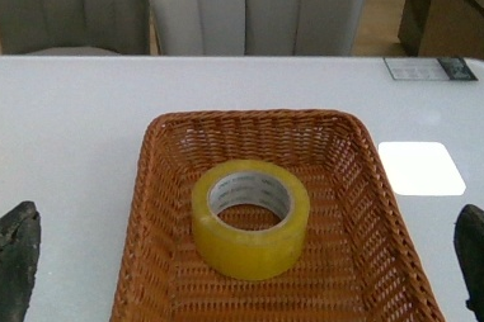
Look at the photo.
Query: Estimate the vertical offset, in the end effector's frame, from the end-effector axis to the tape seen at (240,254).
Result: Down by 0.270 m.
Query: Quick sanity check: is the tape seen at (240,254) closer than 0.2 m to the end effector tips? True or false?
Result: False.
